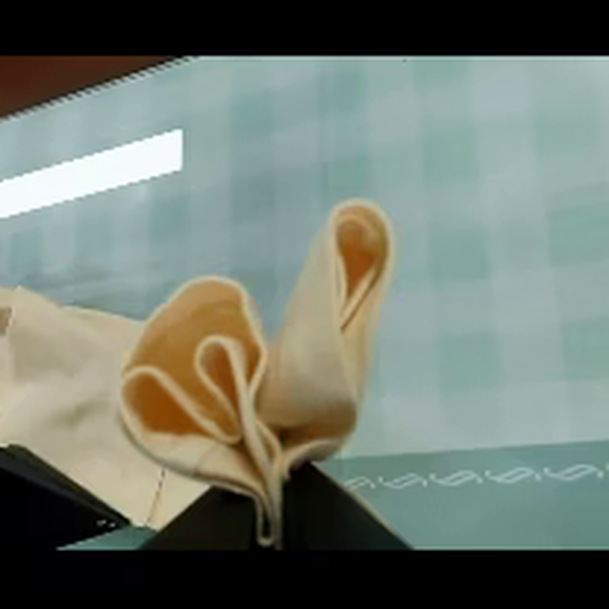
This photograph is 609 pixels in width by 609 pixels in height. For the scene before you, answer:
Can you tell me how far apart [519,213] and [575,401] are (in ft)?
0.433

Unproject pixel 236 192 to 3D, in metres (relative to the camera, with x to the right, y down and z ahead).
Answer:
(-0.056, -0.092, 0.559)

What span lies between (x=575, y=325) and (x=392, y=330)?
4.54 inches

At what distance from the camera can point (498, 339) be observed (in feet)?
1.468

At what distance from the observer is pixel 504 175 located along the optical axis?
18.93 inches

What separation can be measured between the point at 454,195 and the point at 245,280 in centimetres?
16.8

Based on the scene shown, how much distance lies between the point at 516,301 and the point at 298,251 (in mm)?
164

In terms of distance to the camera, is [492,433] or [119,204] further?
[119,204]

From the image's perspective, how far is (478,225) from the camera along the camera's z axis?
0.477m

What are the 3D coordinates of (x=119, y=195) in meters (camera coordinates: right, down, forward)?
(-0.167, -0.098, 0.605)

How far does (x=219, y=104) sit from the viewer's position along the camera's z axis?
594 millimetres

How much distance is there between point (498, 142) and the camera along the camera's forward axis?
0.490 metres

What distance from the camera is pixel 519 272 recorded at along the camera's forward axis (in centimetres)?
45.7

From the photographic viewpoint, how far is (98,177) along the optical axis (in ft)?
2.039

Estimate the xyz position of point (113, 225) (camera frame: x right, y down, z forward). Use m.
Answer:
(-0.171, -0.071, 0.598)

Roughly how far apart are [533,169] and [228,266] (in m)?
0.235

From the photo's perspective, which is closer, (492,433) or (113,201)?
(492,433)

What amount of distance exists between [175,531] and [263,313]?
1.252ft

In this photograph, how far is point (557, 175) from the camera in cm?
46.8

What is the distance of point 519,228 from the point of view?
466mm
